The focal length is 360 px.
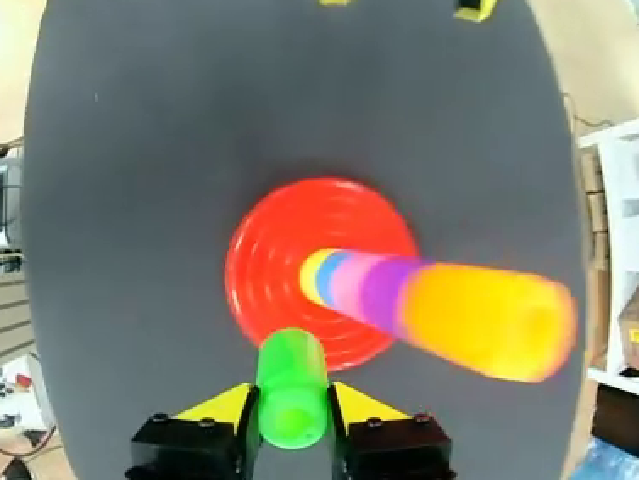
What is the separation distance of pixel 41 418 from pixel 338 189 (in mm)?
933

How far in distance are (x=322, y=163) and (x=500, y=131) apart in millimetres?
224

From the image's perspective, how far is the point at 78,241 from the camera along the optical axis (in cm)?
28.0

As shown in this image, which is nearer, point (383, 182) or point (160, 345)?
point (160, 345)

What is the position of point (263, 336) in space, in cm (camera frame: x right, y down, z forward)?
(-4.7, 8.1, 29.2)

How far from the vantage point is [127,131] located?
29.1 centimetres

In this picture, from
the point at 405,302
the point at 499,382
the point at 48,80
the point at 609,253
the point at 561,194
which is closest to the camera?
the point at 405,302

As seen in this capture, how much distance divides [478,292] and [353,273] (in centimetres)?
9.5

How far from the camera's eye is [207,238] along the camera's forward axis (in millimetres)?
306

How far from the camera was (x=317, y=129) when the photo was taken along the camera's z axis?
328mm

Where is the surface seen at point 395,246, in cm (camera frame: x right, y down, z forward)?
(6.8, 0.6, 31.7)

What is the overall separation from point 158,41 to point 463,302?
361 millimetres

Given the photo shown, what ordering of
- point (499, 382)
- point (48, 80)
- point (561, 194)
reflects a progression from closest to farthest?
1. point (48, 80)
2. point (499, 382)
3. point (561, 194)

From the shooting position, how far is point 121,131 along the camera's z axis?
29.0cm

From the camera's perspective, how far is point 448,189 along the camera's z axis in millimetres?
355

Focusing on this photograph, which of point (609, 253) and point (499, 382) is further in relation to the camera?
point (609, 253)

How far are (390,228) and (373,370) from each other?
0.462 ft

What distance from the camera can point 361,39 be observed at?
339 millimetres

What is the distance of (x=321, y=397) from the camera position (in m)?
0.102

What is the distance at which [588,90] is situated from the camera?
137.0 cm

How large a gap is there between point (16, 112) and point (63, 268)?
1.165m

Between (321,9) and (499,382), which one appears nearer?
(321,9)

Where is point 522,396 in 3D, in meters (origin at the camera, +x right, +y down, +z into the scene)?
(0.266, 0.198, 0.378)
